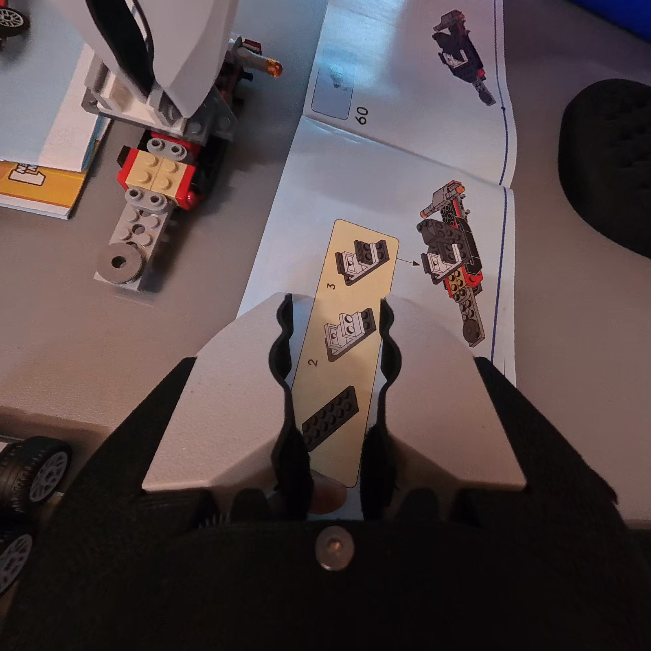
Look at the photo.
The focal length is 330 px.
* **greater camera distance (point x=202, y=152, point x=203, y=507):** Point x=202, y=152
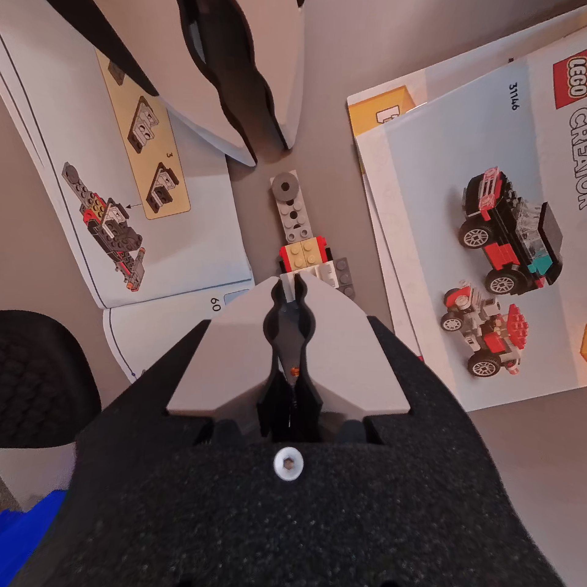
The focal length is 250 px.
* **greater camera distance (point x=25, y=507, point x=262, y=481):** Point x=25, y=507
